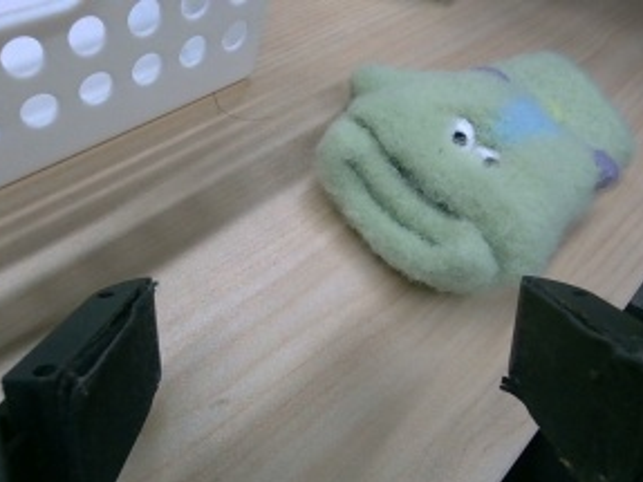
<question>Let's figure out how wide the green plush toy seen at (471, 155) is. Roughly is fine.</question>
<answer>0.08 m.</answer>
<question>From the camera's point of view, which is nearer: the basket seen at (3, 84) or the green plush toy seen at (471, 155)?</question>
<answer>The basket.</answer>
